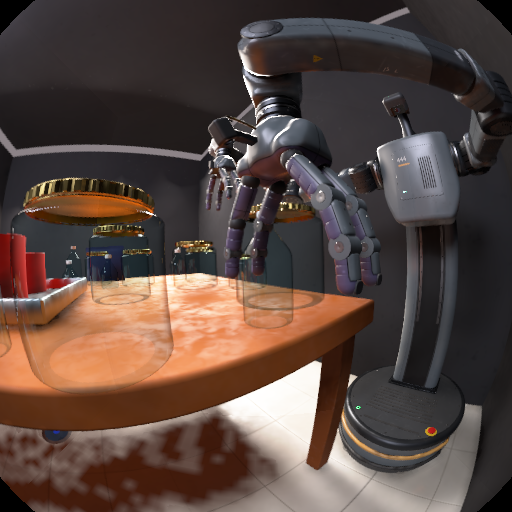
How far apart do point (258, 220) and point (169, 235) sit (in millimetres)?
3258

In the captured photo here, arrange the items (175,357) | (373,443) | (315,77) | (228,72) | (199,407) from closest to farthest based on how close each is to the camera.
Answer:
1. (199,407)
2. (175,357)
3. (373,443)
4. (315,77)
5. (228,72)

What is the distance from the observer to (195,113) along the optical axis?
229.6 cm

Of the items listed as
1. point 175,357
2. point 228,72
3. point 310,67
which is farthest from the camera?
point 228,72

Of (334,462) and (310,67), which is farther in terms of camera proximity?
(334,462)

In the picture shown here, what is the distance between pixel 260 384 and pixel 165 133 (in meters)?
3.567

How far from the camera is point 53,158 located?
1.870 meters

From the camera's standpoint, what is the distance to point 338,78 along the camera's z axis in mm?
1096

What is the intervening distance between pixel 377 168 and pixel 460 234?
636 mm

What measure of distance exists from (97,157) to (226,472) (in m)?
4.016

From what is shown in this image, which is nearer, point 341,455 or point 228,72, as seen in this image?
point 341,455

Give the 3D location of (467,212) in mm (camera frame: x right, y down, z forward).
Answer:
(1056, -217, 606)

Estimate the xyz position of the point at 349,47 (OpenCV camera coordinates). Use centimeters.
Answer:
(9.9, -22.2, 11.8)

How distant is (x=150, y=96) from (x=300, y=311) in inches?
112.33

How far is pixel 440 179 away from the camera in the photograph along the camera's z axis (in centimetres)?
41.3

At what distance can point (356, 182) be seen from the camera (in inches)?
27.08

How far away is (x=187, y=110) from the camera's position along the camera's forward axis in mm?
2198

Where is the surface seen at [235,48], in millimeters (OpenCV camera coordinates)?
(-199, -2018, 1239)

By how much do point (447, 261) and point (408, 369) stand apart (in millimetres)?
497

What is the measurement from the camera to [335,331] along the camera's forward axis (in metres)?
0.372

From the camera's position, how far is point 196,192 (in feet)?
11.361

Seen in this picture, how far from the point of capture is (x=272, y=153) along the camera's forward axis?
18.4 cm

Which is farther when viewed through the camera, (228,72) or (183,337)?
(228,72)
